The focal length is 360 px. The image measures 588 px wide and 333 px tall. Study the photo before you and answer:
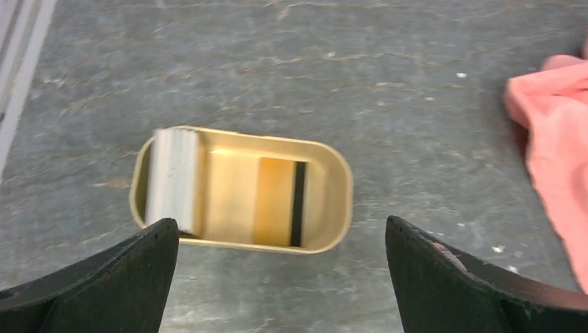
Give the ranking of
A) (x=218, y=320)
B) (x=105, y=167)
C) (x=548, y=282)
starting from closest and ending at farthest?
(x=218, y=320)
(x=105, y=167)
(x=548, y=282)

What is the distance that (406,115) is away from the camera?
16.00 inches

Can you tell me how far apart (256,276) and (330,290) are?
72 millimetres

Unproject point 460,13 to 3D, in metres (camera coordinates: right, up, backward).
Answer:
(0.207, 0.190, -0.458)

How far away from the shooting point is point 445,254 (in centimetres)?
10.0

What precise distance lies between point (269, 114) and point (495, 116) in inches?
10.35

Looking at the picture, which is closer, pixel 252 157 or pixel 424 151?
pixel 252 157

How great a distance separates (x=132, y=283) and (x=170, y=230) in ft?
0.119

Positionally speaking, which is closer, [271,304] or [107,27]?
[271,304]

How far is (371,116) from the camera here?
0.399m

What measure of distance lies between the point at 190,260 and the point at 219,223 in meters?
0.043

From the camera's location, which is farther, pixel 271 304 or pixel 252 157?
pixel 252 157

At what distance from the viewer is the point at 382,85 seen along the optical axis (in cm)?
41.3

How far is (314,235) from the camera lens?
0.347 metres

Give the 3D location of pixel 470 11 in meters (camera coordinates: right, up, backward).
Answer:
(0.221, 0.194, -0.462)

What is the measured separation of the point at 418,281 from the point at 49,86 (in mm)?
394

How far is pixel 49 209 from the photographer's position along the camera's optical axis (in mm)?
324

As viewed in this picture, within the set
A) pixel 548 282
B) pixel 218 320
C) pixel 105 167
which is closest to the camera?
pixel 218 320

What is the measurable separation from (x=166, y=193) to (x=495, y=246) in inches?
13.13

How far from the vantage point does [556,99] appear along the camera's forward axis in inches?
14.78

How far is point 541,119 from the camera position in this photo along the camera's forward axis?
369mm

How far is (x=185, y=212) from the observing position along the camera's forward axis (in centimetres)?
28.5

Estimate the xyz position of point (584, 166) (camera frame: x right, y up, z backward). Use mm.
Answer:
(308, -1, -387)
